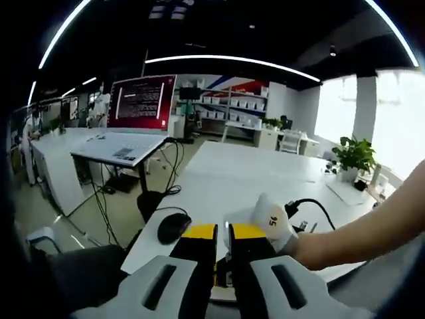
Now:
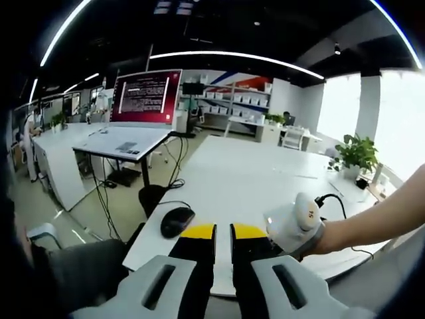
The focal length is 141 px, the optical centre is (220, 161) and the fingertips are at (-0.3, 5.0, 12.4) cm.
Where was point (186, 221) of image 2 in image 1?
[183, 227]
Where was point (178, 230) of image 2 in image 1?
[175, 236]
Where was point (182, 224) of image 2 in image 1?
[178, 230]
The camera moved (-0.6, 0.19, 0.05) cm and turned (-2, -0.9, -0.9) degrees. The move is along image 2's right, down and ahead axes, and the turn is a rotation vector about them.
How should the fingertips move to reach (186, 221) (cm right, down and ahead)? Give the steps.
Match in image 1: (183, 227)
Lens distortion: small
Without the rotation = (183, 227) rotated by (2, 0.9, 0.9) degrees = (185, 220)
Shift in x = 185 - 186 = -1 px, too small to triangulate
Depth by eye ≈ 32.7 cm
Right of the camera ≈ -8.5 cm
Down from the camera ≈ 15.3 cm
Offset = (right, down, depth) - fingertips = (-8.5, 15.3, 32.7) - (-0.3, 5.0, 12.4) = (-8.2, 10.3, 20.3) cm
Is that point where the fingertips would close? no
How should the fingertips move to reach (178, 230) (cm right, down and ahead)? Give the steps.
Match in image 1: (175, 236)
Lens distortion: too large to triangulate
Depth by eye ≈ 30.2 cm
Right of the camera ≈ -10.1 cm
Down from the camera ≈ 16.9 cm
Offset = (right, down, depth) - fingertips = (-10.1, 16.9, 30.2) - (-0.3, 5.0, 12.4) = (-9.8, 11.9, 17.8) cm
Is that point where the fingertips would close? no
